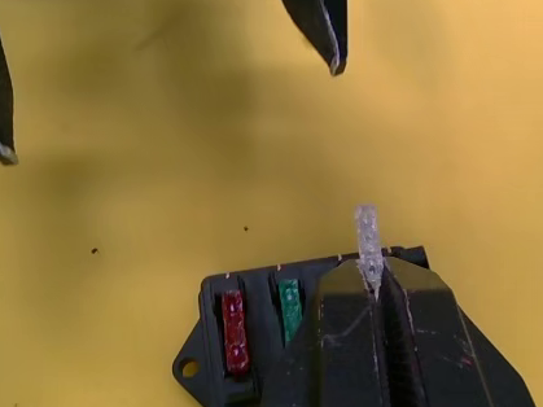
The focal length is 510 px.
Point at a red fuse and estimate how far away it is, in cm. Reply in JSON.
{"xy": [237, 354], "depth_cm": 13.4}
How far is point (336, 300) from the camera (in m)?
0.075
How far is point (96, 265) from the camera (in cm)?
16.5
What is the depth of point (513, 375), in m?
0.067
